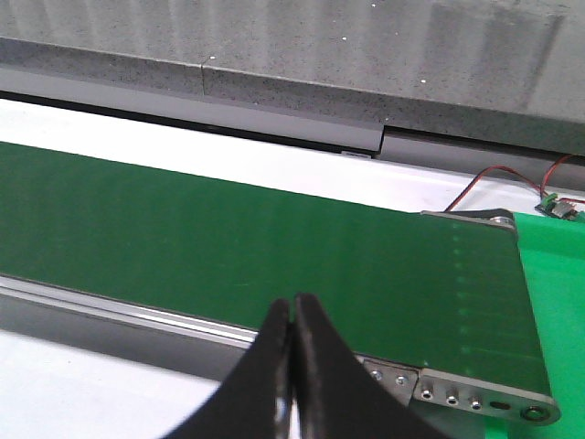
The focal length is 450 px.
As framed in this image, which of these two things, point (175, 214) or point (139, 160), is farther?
point (139, 160)

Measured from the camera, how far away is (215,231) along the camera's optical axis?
1.175ft

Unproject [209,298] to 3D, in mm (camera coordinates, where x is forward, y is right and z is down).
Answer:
(308, -55, 61)

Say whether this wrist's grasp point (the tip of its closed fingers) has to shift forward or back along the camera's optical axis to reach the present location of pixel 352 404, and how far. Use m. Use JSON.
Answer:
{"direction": "back", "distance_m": 0.049}

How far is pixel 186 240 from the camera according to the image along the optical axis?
350 mm

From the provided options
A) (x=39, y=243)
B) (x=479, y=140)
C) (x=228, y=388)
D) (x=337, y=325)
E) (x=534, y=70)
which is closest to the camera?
(x=228, y=388)

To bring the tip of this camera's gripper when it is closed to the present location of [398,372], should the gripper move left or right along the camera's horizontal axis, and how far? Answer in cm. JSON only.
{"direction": "right", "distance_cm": 6.3}

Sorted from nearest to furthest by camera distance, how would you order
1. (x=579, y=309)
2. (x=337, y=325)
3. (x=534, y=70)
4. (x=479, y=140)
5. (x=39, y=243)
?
(x=337, y=325) → (x=39, y=243) → (x=579, y=309) → (x=479, y=140) → (x=534, y=70)

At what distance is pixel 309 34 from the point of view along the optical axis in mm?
656

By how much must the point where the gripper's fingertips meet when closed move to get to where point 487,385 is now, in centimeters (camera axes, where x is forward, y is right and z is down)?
(15.1, 11.4, 7.2)

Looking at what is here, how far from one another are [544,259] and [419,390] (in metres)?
0.249

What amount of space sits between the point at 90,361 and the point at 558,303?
39.7cm

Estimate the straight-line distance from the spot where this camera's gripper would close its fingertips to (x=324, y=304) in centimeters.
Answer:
19.6

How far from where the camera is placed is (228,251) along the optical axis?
1.126 feet

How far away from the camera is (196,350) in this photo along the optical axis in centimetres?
31.9

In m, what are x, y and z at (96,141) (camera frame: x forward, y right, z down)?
(0.579, -0.247, -0.086)

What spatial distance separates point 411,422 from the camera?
63 mm

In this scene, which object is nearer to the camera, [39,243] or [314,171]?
[39,243]

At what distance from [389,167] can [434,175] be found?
0.055 m

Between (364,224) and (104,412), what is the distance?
0.237 metres

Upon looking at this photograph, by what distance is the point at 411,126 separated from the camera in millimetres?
528

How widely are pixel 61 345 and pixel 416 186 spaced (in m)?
0.397

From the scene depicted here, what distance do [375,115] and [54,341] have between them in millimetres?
397

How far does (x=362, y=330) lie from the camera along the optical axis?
0.964 feet

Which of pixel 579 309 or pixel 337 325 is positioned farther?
pixel 579 309

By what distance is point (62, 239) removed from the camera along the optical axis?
343 mm

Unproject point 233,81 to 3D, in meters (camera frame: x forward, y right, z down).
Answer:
(0.546, -0.068, -0.154)
